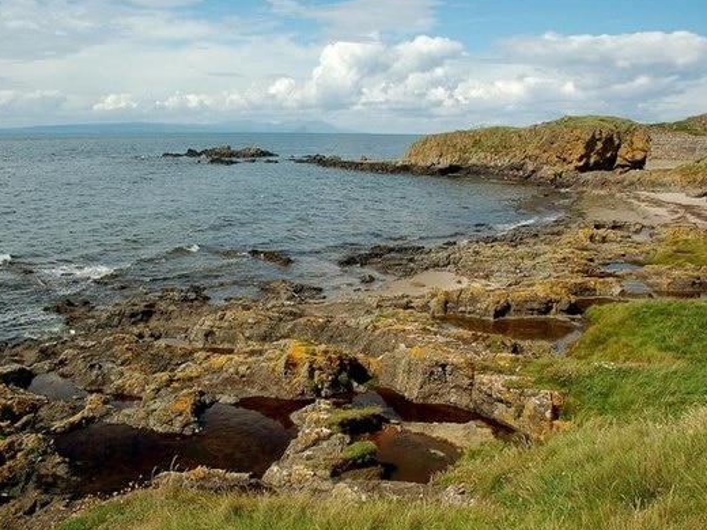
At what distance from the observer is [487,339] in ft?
91.6

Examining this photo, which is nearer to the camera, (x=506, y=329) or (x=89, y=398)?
(x=89, y=398)

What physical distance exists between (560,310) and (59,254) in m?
41.7

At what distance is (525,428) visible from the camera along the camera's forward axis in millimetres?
20221

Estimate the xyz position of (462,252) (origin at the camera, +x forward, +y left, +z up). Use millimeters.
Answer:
(52549, -9357, 1109)

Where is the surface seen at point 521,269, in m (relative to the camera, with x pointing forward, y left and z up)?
(45.01, -12.26, -0.34)

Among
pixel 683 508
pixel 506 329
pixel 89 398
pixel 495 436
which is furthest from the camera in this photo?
pixel 506 329

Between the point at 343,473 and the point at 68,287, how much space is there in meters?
32.4

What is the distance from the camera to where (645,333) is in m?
25.4

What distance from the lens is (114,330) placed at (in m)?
33.7

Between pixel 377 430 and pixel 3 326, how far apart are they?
25.3m

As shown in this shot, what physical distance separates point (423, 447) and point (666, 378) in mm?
7638

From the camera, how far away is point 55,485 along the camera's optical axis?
722 inches

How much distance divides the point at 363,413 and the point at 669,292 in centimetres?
2512

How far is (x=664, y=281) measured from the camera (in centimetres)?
3863

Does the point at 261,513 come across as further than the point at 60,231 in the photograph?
No

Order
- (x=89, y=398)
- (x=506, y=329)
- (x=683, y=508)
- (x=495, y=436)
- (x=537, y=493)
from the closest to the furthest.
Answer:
1. (x=683, y=508)
2. (x=537, y=493)
3. (x=495, y=436)
4. (x=89, y=398)
5. (x=506, y=329)

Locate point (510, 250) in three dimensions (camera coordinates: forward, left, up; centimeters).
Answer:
(5148, -1313, 120)

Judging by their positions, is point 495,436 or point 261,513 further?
point 495,436

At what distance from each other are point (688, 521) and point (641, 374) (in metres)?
13.0

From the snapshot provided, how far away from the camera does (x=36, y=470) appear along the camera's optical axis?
18.8 meters

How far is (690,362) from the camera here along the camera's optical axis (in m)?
21.2

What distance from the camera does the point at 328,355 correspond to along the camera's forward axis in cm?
2526
